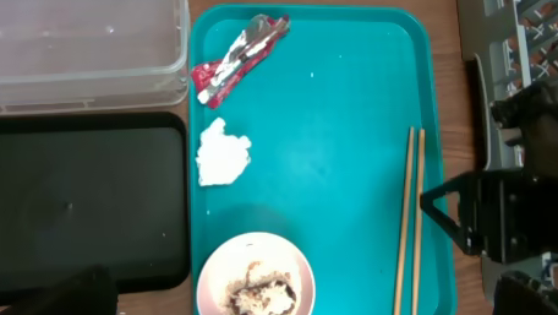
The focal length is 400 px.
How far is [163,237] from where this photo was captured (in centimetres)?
45.5

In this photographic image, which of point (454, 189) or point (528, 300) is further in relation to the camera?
point (454, 189)

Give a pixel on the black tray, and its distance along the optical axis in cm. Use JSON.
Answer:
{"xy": [49, 212], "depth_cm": 44.9}

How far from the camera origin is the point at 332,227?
474 millimetres

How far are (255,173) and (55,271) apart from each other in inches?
9.27

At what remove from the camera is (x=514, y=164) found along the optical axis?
0.44m

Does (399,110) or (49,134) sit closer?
(49,134)

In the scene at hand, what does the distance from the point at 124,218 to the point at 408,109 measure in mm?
365

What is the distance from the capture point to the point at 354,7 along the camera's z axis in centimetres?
49.7

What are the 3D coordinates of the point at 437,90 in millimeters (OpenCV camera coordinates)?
(211, -90, 513)

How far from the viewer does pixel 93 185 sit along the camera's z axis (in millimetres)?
456

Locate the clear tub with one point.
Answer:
(49, 9)

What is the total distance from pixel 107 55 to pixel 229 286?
29.9 centimetres

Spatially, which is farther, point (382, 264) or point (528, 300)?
point (382, 264)

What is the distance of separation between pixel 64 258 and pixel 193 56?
262mm

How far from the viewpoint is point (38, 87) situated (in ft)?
1.29

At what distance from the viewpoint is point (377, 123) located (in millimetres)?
496

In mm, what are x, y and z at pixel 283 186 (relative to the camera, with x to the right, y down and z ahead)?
(6, 35, 475)

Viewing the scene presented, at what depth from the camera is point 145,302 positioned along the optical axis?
447 mm

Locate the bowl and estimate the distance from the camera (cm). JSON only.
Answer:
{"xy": [255, 291], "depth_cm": 42.9}
